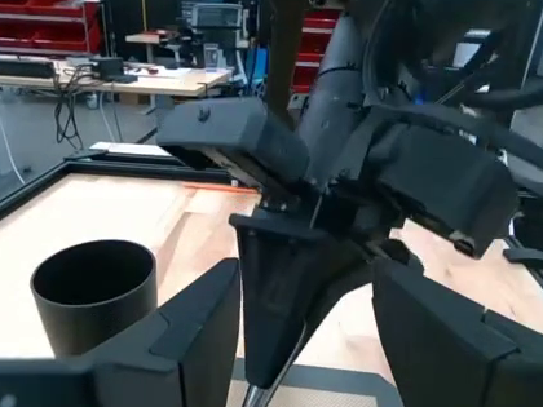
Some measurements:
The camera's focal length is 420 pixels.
### Does the point at column 298, row 246 fall at a range of less than 1 ft from the camera?
yep

### Which is further off, the point at column 34, row 36 or the point at column 351, row 278? Answer in a sentence.
I'd go with the point at column 34, row 36.

### Can you tell how far the point at column 57, row 16 is from the camera? No need to be exact. Tell me briefly.
Approximately 15 ft.

### What's the camera's distance to the point at column 211, row 9? No need to be exact. Tell me briefly.
Looks like 11 ft.

### Is the point at column 212, row 62 out past 18 ft from the camera?
nope

